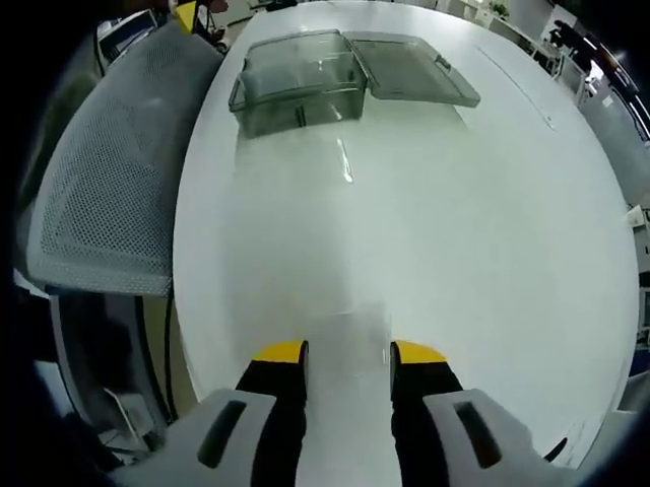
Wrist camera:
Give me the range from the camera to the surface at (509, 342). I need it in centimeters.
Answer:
Depth: 12.9 centimetres.
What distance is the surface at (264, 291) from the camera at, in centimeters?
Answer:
Around 14.1 centimetres.
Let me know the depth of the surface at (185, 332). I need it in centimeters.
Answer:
That's 13.1 centimetres.
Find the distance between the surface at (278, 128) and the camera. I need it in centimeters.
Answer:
The camera is 16.7 centimetres from the surface at (278, 128).
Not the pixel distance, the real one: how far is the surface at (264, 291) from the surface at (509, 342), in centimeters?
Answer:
Looks like 20.5 centimetres.
